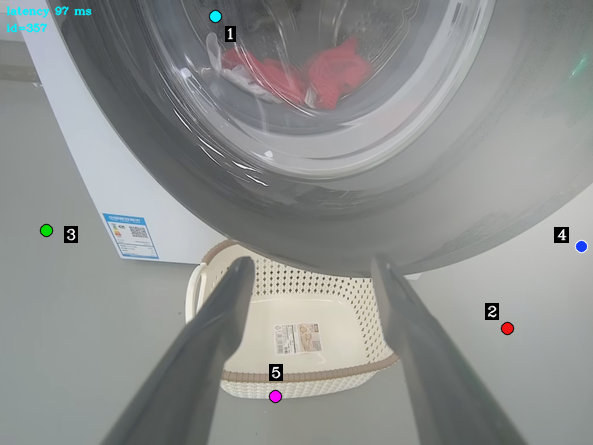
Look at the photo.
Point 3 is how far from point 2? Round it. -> 37 inches.
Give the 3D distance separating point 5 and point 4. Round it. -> 36 inches.
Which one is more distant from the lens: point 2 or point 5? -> Point 2.
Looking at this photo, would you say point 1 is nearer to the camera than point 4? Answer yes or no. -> Yes.
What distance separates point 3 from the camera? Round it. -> 25 inches.
